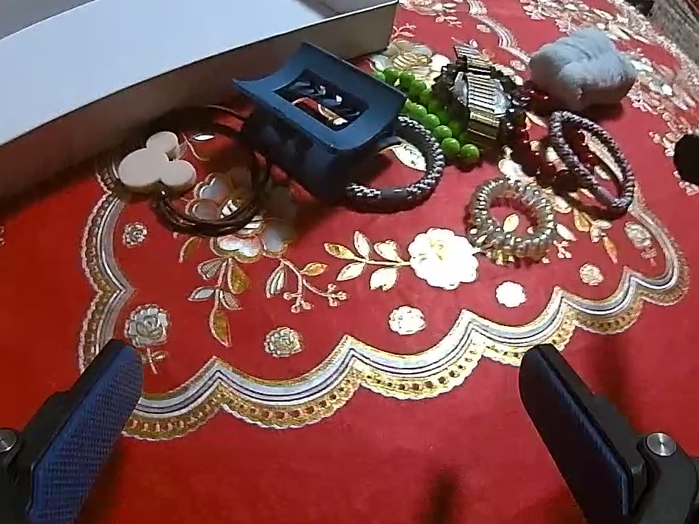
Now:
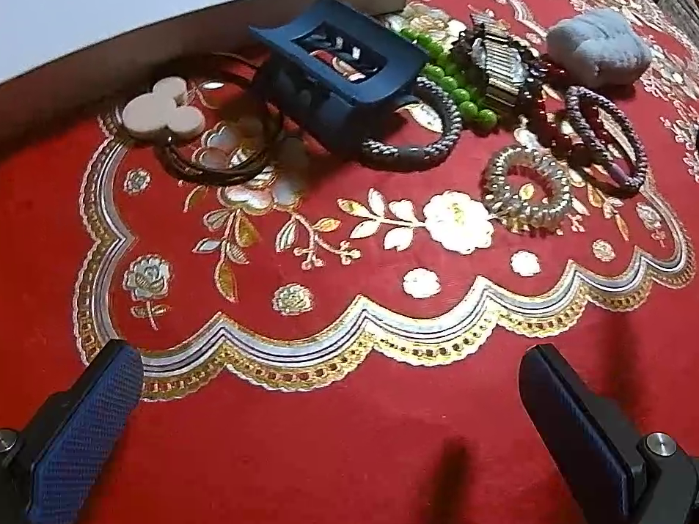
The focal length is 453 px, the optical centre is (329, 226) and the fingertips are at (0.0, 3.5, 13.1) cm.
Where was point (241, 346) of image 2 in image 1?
[236, 387]
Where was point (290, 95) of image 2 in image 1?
[276, 145]
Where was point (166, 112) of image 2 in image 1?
[159, 167]
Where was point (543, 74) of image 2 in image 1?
[524, 103]
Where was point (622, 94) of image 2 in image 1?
[609, 113]
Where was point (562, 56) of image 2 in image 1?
[546, 82]
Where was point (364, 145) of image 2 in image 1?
[349, 189]
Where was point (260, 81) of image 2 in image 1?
[247, 132]
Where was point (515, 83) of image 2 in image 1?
[496, 115]
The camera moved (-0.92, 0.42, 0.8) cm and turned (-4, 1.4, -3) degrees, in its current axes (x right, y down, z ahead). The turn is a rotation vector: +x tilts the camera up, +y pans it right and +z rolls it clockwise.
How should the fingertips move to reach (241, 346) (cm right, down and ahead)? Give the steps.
In image 1: (236, 387)
Lens distortion: too large to triangulate
Depth ≈ 13.5 cm
Right of the camera = (x - centre x) · depth / focal length = (241 - 329) · 13.5 / 453 = -2.6 cm
Down from the camera = (y - centre y) · depth / focal length = (346 - 226) · 13.5 / 453 = 3.6 cm
From the fingertips = (right, down, depth) - fingertips = (-2.6, 3.6, 13.5) - (0.0, 3.5, 13.1) = (-2.6, 0.1, 0.4) cm
Between the fingers? maybe
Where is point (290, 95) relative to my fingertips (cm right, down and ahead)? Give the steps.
In image 1: (276, 145)
Lens distortion: small
Without the rotation = (276, 145) rotated by (4, -1.4, 3) degrees = (269, 109)
Parallax in x = 269 - 290 = -21 px
Pixels from centre = 269 - 329 = -60 px
Depth = (focal length · move right - pixels from centre · move ahead) / parallax = (453 · (-0.92) - (-60) · 0.8) / (-21) = (-416.76 - (-48)) / (-21) = -368.76 / (-21) = 17.6 cm
Right of the camera = (x - centre x) · depth / focal length = (290 - 329) · 17.6 / 453 = -1.5 cm
Down from the camera = (y - centre y) · depth / focal length = (95 - 226) · 17.6 / 453 = -5.1 cm
From the fingertips = (right, down, depth) - fingertips = (-1.5, -5.1, 17.6) - (0.0, 3.5, 13.1) = (-1.5, -8.6, 4.5) cm
Between the fingers? no
